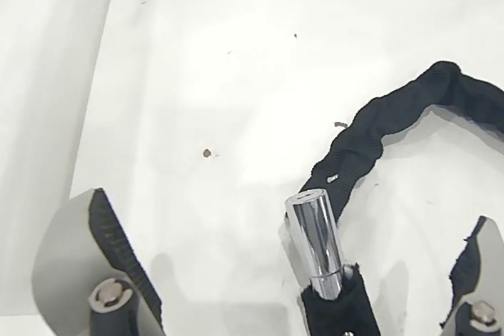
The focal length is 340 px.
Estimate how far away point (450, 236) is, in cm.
18.5
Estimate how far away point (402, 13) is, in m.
0.249
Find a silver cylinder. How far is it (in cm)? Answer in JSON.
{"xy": [311, 224], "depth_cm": 14.3}
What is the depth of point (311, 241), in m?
0.144
